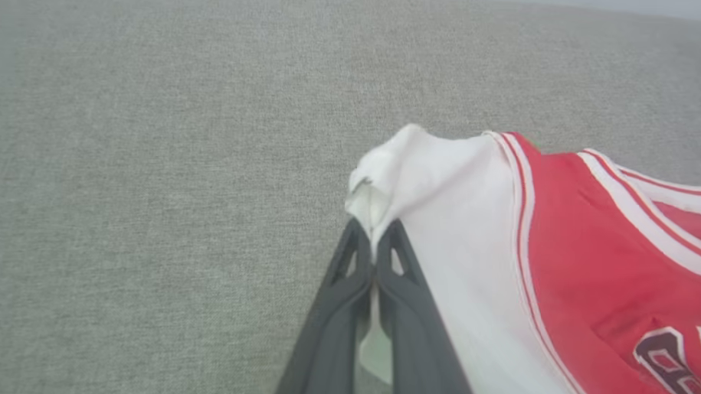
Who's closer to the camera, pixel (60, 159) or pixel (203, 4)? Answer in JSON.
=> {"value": "pixel (60, 159)"}
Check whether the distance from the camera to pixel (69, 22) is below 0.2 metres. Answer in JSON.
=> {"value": false}
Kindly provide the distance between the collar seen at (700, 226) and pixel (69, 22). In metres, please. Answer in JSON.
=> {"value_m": 0.449}
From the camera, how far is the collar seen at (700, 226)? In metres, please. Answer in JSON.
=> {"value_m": 0.199}
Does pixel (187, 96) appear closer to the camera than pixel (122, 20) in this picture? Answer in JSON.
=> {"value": true}
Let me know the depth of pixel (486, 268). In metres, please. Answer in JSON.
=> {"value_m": 0.179}
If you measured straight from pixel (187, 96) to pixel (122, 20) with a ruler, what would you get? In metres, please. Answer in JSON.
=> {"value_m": 0.106}
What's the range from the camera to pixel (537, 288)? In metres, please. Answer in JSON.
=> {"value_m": 0.178}
